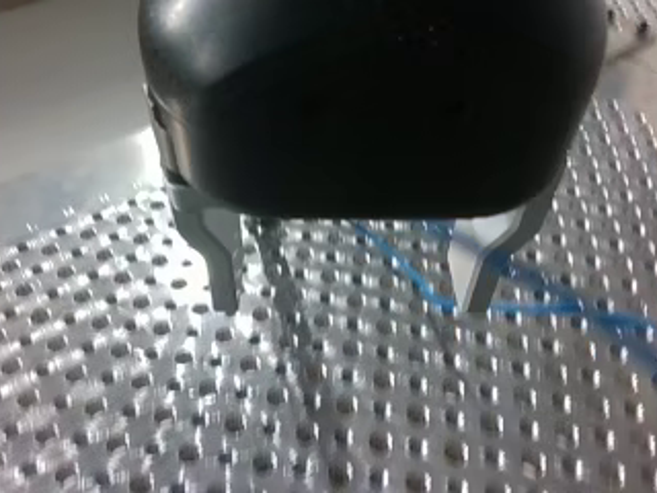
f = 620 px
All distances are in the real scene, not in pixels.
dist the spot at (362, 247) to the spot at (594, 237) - 12.0 cm
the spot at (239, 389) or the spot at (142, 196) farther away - The spot at (142, 196)
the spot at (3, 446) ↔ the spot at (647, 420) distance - 25.0 cm
